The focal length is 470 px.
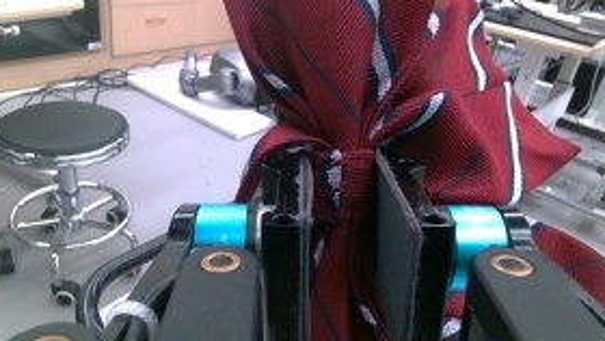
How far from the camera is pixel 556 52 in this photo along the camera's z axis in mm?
1620

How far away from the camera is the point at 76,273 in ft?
4.061

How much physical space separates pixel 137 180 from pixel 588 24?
164.0 cm

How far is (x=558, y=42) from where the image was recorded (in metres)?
1.618

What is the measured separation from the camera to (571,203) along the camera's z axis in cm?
190.0

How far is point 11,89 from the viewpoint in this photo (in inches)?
88.73

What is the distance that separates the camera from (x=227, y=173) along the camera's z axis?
1874 mm

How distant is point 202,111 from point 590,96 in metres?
2.411

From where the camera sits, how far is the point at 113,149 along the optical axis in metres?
1.130

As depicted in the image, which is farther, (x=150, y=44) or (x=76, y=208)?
(x=150, y=44)

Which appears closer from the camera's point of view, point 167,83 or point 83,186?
point 83,186

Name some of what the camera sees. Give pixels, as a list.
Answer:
- striped bow tie [366, 72]

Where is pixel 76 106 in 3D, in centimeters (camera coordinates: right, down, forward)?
(-60.8, -17.1, 124.7)

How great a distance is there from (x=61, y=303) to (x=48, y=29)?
170.6cm

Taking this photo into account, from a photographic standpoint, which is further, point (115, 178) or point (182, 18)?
point (182, 18)

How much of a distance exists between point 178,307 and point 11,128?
4.077 feet

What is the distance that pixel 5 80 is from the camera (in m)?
2.219

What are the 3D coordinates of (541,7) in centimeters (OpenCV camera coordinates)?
(108.5, -74.2, 213.6)
